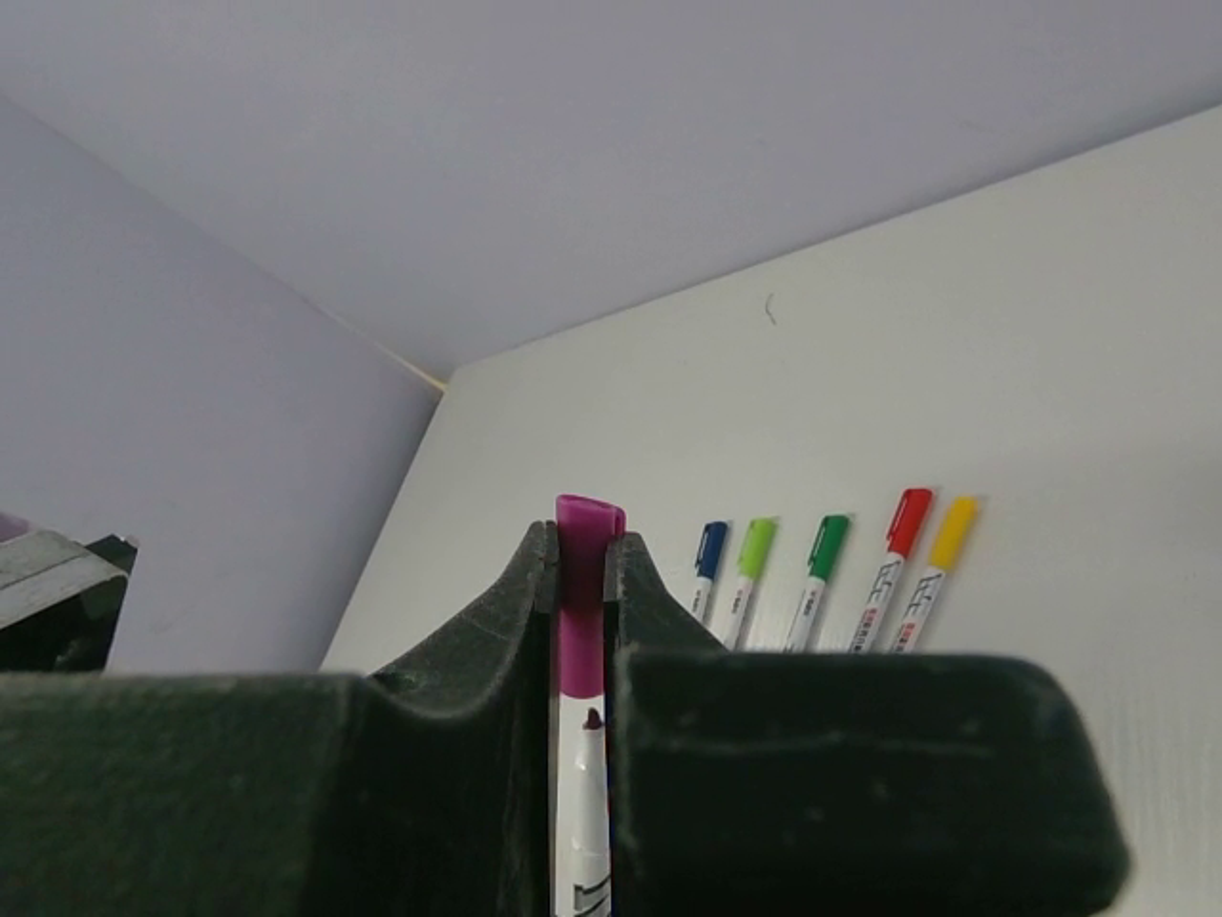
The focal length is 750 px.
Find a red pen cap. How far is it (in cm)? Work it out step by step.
Position in the image: (919, 497)
Edges: (895, 550), (921, 490)
Span in pixels = √((921 - 895)² + (550 - 490)²) = 65 px
Actual span ≈ 3.7 cm
Distance from the camera = focal length · actual span / span in pixels = 750 · 3.7 / 65 = 42.7 cm
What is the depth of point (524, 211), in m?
0.650
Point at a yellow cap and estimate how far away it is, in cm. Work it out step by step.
Position in the image: (961, 514)
Edges: (938, 565), (968, 497)
Span in pixels = √((968 - 938)² + (565 - 497)²) = 74 px
Actual span ≈ 4.0 cm
Distance from the camera = focal length · actual span / span in pixels = 750 · 4.0 / 74 = 40.5 cm
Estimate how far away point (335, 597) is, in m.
0.858
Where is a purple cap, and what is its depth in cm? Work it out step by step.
Position in the image: (587, 524)
Edges: (590, 499), (590, 696)
Span in pixels = 696 - 499 = 197 px
Actual span ≈ 4.1 cm
Distance from the camera = focal length · actual span / span in pixels = 750 · 4.1 / 197 = 15.6 cm
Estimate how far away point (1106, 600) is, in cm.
33.3
